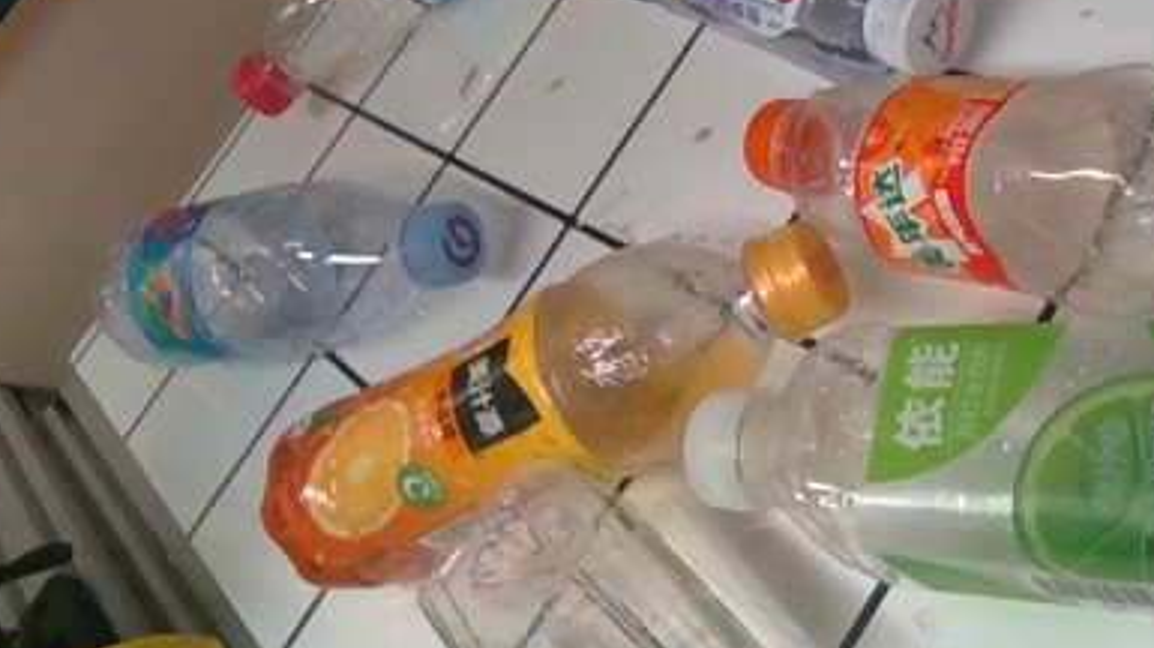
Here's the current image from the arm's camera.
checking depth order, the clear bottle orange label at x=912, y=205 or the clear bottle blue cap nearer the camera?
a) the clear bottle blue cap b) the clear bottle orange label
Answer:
b
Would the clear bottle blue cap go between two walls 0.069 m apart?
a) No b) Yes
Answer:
b
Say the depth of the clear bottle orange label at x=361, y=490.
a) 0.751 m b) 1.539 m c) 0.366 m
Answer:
c
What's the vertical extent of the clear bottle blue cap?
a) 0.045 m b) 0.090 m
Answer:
a
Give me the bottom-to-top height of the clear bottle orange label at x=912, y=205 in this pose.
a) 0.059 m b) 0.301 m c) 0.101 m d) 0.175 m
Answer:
a
